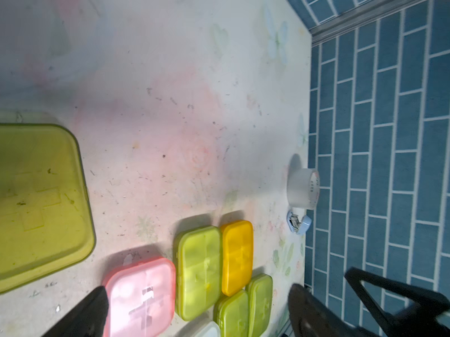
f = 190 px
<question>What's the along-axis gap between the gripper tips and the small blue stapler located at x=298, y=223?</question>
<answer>about 307 mm</answer>
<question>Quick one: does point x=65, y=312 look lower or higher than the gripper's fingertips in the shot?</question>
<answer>lower</answer>
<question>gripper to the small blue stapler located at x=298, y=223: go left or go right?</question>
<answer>right</answer>
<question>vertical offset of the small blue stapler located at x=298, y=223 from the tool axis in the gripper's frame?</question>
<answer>down: 210 mm</answer>
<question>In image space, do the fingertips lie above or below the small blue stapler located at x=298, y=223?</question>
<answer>below</answer>
